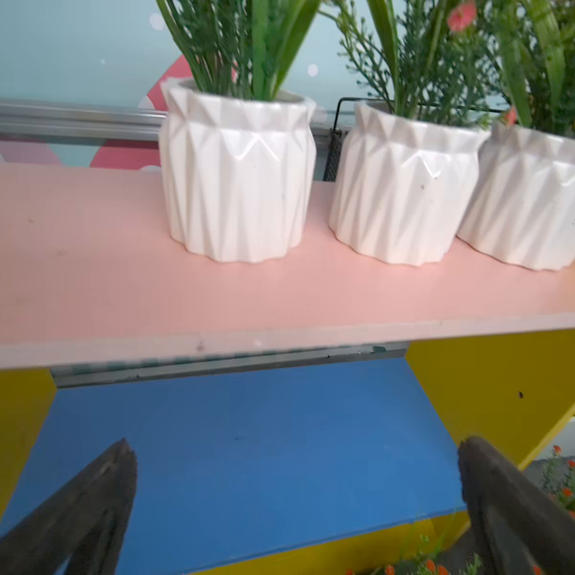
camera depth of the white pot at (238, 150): 0.161 m
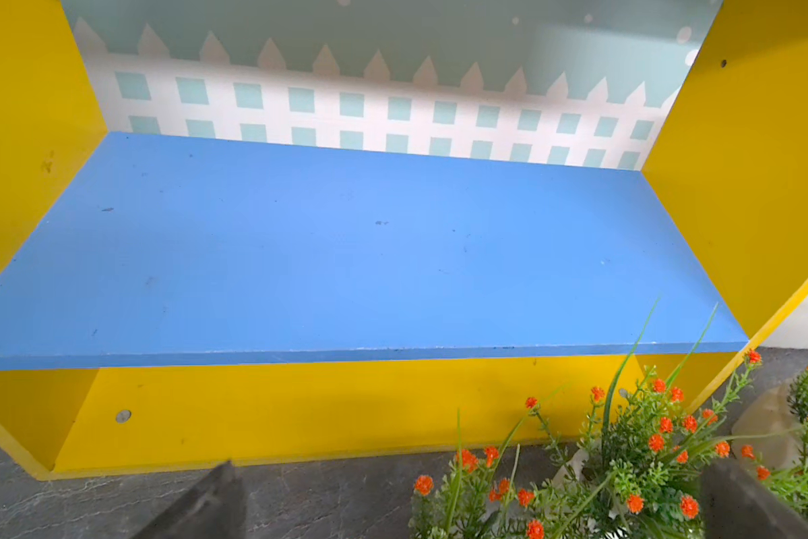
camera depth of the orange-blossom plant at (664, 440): 0.250 m
